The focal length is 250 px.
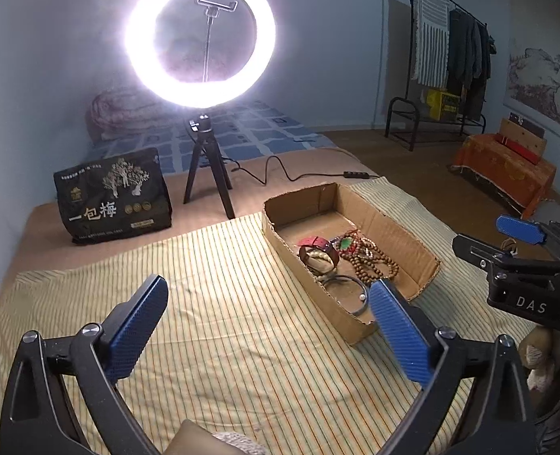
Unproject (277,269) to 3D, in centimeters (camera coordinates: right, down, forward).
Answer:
(-0.3, 6.4, 37.3)

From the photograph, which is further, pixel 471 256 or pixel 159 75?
pixel 159 75

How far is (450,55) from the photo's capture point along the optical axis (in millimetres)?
1383

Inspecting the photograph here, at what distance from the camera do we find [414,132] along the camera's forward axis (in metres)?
1.60

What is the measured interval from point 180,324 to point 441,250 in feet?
1.51

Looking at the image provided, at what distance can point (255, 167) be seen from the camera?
654 mm

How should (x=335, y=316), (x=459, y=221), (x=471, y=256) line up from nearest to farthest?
(x=471, y=256) < (x=335, y=316) < (x=459, y=221)

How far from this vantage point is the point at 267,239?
1.373 feet

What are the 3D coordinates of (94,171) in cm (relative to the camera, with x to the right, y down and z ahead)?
(-34.3, -9.9, 36.0)

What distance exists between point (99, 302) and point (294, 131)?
898 millimetres

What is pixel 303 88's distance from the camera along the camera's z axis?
1.66 m

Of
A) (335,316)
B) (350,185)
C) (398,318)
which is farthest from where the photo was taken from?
(350,185)

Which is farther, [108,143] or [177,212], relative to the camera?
[108,143]

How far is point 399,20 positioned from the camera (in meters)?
1.46

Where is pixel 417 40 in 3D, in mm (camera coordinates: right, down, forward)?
(1075, -1378, 1260)

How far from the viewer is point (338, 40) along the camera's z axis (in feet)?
4.86

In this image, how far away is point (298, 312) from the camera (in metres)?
0.32

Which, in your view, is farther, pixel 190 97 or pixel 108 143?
pixel 108 143

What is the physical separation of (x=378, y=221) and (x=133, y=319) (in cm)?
39.3

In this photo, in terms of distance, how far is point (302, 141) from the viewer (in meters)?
0.85

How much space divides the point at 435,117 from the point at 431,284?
80.65 inches

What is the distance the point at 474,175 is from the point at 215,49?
1728 millimetres

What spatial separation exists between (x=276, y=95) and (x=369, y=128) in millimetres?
982
